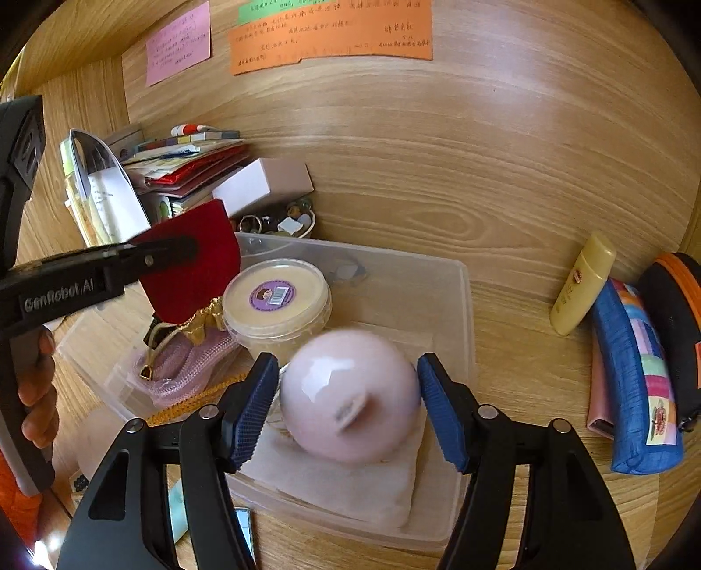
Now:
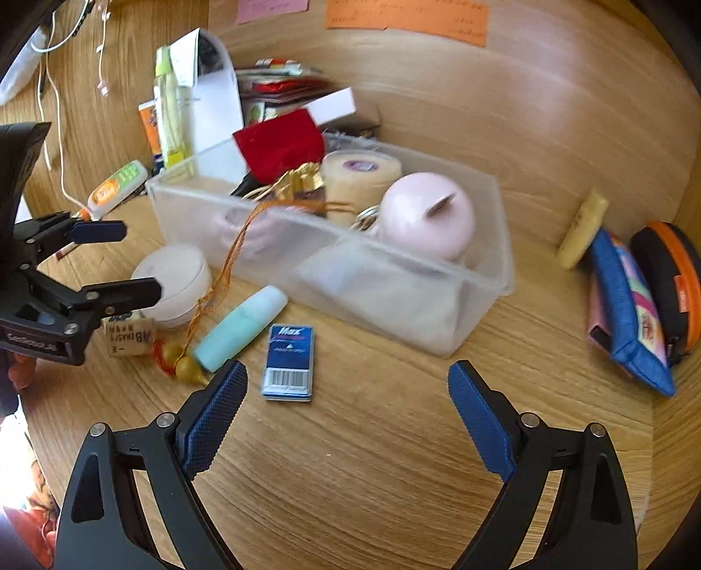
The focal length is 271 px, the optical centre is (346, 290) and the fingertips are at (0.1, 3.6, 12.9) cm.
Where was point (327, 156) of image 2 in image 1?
[234, 281]
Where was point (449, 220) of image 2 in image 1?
[374, 425]
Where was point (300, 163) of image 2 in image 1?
[209, 295]
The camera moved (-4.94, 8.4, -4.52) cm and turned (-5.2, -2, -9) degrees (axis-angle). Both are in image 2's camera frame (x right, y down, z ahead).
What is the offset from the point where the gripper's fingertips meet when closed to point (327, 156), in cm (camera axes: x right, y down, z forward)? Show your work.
In image 1: (234, 281)
Lens distortion: too large to triangulate
Depth by eye ≈ 21.4 cm
Right of the camera ≈ -1.6 cm
Down from the camera ≈ -11.6 cm
Offset = (right, down, depth) − fingertips = (-1.6, -11.6, 21.4) − (0.1, 3.6, 12.9) = (-1.7, -15.2, 8.5) cm
Would the fingertips close on that exact spot? no
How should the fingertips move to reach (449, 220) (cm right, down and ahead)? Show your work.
In image 1: (374, 425)
Lens distortion: too large to triangulate
Depth by eye ≈ 14.4 cm
Right of the camera ≈ 5.9 cm
Down from the camera ≈ -4.1 cm
Offset = (right, down, depth) − fingertips = (5.9, -4.1, 14.4) − (0.1, 3.6, 12.9) = (5.8, -7.7, 1.5) cm
Would the fingertips close on that exact spot? no
